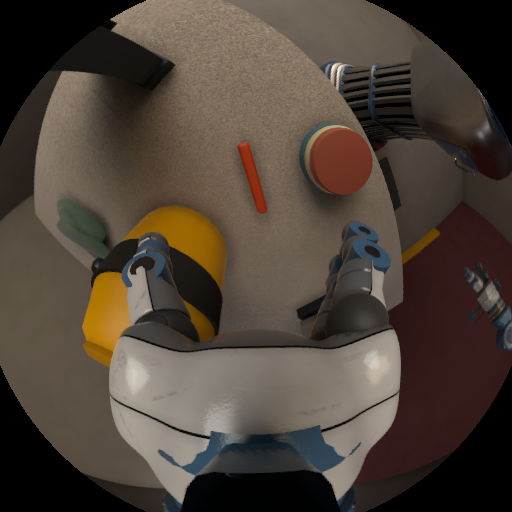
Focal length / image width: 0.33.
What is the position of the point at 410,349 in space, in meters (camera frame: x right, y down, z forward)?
(1.397, 0.845, 0.879)

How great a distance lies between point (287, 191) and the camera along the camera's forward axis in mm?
324

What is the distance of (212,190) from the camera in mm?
318

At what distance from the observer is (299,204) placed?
0.342 meters

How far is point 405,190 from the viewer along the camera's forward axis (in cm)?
96.8

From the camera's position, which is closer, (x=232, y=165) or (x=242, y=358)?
(x=242, y=358)

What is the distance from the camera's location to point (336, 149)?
21.8 cm

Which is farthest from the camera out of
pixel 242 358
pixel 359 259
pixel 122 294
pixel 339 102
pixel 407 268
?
pixel 407 268

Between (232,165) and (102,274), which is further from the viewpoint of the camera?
(232,165)

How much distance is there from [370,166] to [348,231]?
25.9 cm

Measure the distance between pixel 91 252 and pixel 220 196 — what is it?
1.723ft

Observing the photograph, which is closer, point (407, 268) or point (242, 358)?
point (242, 358)

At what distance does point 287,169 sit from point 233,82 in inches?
8.03

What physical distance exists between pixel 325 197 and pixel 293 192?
7.4cm

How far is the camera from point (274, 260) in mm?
444

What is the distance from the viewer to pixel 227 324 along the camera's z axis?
0.675 m

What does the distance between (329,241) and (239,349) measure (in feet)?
1.396

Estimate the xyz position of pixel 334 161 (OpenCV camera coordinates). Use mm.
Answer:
(134, -161, 232)

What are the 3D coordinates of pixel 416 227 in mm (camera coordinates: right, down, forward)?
(1729, -307, 1198)

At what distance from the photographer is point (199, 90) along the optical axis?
0.183 m

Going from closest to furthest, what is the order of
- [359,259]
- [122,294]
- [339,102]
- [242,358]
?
[242,358]
[359,259]
[122,294]
[339,102]

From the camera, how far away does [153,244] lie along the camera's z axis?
0.297 ft

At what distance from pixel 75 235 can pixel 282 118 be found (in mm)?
662
